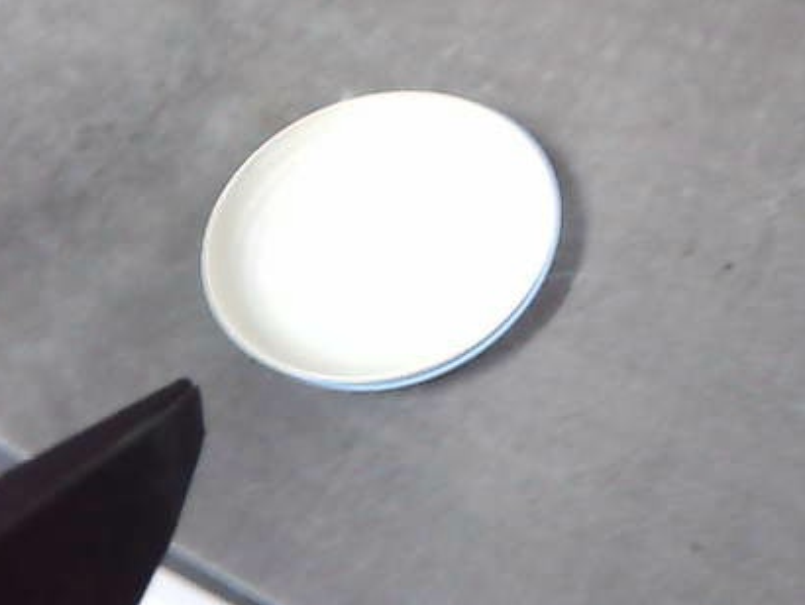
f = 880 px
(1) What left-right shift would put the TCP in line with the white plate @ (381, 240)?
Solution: Maybe 0.09 metres left.
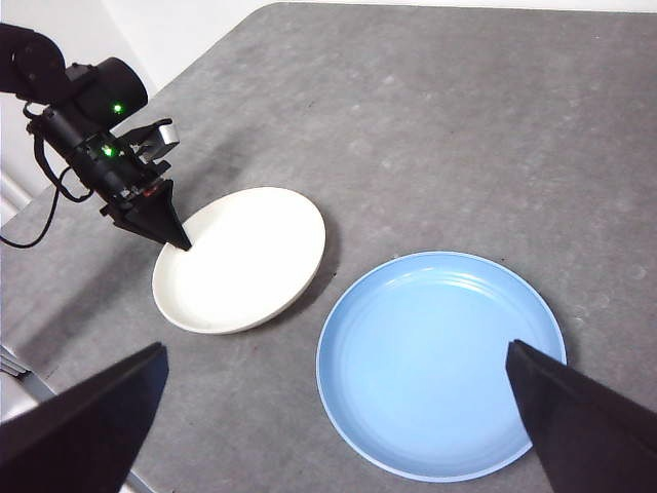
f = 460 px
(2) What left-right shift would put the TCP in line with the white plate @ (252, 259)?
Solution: Maybe 0.10 metres left.
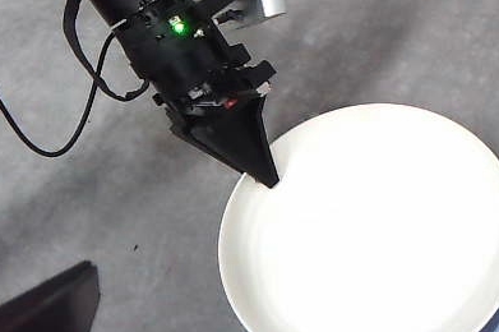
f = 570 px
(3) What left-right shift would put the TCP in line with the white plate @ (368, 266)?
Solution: Maybe 0.04 metres right.
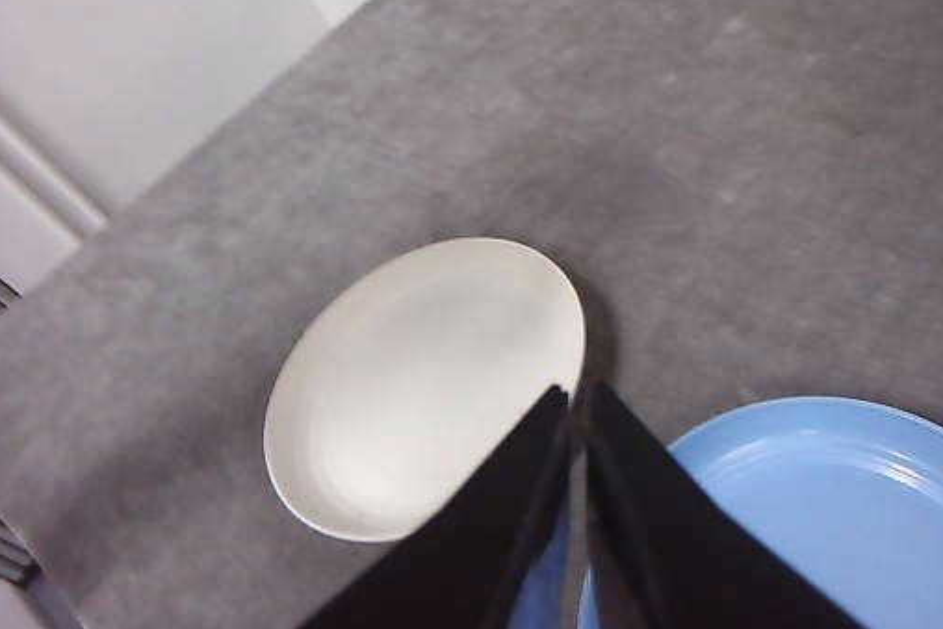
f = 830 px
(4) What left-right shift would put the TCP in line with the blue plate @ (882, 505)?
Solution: Maybe 0.14 metres right.
